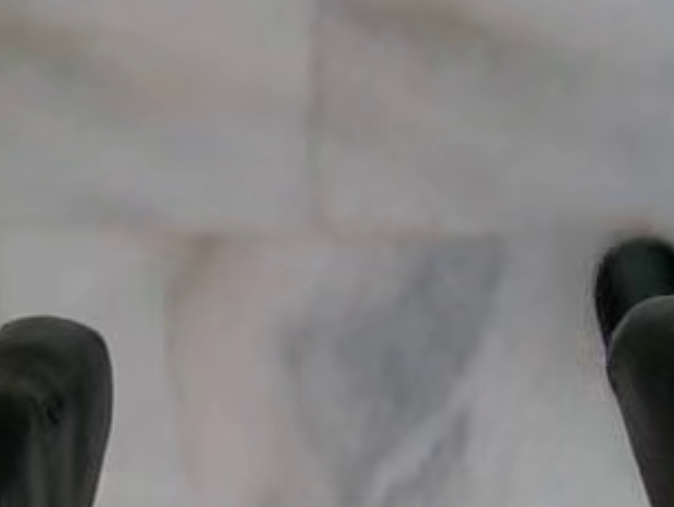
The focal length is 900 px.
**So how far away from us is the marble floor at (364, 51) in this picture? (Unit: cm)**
62.7 cm

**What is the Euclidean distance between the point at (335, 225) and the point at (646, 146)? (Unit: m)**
0.216 m

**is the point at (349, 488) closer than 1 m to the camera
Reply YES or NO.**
YES

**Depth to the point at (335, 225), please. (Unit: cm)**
64.5 cm

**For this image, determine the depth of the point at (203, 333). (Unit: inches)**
26.5 in

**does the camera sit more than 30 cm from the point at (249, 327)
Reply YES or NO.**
YES

